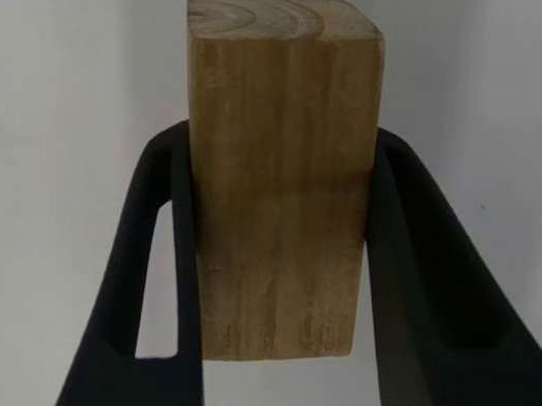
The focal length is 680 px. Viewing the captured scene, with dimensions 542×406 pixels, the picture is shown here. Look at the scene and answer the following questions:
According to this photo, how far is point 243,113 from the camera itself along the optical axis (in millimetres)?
103

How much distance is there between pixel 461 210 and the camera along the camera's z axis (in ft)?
0.604

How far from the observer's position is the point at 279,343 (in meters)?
0.124

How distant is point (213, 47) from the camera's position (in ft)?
0.320

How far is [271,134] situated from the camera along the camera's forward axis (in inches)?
4.13

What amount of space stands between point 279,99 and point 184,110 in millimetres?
66

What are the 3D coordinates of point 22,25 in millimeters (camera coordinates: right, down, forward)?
(-57, -41, 150)

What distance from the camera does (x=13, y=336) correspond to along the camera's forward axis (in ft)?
0.634

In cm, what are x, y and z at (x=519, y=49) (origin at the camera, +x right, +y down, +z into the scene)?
(5.9, -3.7, 16.3)

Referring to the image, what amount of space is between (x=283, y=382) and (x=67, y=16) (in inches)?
4.93

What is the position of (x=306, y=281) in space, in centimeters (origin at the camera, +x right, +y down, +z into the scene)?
(0.6, 1.3, 11.8)

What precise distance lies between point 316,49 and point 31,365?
14.5 cm

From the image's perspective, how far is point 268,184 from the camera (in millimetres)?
109

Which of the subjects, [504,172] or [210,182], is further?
[504,172]

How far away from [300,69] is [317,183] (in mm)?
19

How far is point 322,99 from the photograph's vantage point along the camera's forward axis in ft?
0.340

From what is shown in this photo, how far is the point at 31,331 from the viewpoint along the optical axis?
0.633ft

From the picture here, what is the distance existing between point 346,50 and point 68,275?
11.6cm

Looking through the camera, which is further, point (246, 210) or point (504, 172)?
point (504, 172)
